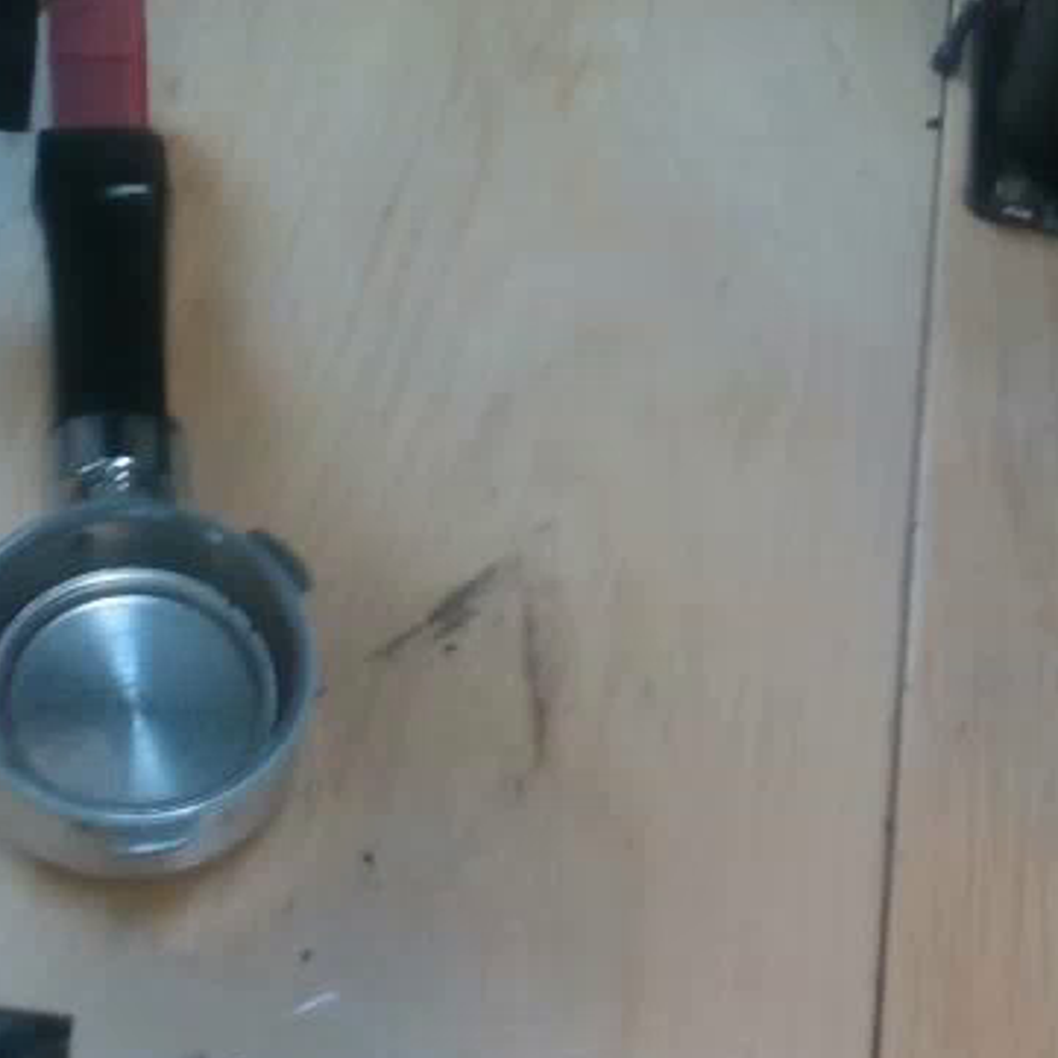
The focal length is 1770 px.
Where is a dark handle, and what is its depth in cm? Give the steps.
Pixel: (101, 189)
Endpoints: (51, 276), (165, 276)
Apparent size = 165 - 51 = 114 px
Real size ≈ 2.2 cm
Depth = focal length × real size / apparent size = 1770 × 2.2 / 114 = 34.2 cm
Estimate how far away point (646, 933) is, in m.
0.324
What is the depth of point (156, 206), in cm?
35.6
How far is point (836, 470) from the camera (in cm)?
38.3
